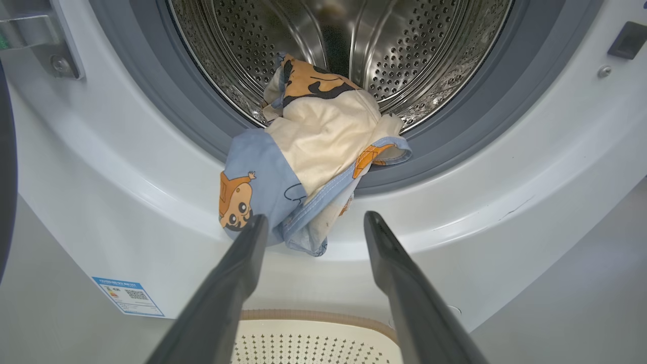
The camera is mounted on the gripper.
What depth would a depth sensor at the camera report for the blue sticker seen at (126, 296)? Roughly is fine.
320 mm
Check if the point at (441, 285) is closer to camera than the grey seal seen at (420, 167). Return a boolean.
false
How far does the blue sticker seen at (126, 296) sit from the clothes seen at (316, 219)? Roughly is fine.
311 mm
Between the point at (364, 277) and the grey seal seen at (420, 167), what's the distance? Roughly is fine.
150 mm
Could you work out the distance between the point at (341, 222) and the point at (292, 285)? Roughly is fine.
110 mm
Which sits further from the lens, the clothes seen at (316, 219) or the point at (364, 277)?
the point at (364, 277)
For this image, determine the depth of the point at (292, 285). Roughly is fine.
298 mm
